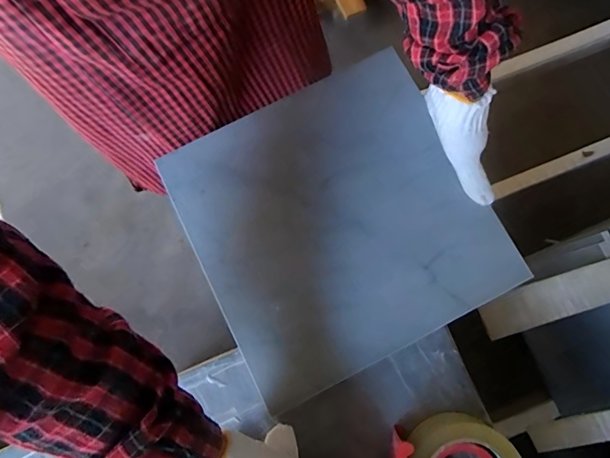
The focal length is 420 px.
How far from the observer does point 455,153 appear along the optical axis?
0.417 meters

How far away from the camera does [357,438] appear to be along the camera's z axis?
419 mm

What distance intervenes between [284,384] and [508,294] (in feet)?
1.152

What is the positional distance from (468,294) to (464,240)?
5.7cm

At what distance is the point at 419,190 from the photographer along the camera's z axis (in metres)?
0.456

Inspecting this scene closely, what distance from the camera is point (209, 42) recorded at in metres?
0.494

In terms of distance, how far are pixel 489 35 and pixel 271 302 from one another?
0.310m

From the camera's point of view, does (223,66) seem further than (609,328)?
No

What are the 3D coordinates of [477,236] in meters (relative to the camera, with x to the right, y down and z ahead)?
(0.183, 0.008, 0.437)

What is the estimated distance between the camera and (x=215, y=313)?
107.9 centimetres

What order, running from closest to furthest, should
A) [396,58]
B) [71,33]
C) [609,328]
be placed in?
[71,33], [396,58], [609,328]

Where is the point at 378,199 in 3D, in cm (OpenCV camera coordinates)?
(8.1, -3.2, 45.9)

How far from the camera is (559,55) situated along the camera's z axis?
1.050m

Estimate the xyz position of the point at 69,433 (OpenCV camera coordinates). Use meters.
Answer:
(-0.137, 0.120, 0.258)

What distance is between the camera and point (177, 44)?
47.0 centimetres

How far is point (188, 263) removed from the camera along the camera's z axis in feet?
3.689

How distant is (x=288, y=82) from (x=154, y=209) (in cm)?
62.0

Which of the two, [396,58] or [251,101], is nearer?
[396,58]

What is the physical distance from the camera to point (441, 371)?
0.424m

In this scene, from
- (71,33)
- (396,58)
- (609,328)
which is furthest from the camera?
(609,328)

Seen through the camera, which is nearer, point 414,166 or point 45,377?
point 45,377

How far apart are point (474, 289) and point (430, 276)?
0.155ft
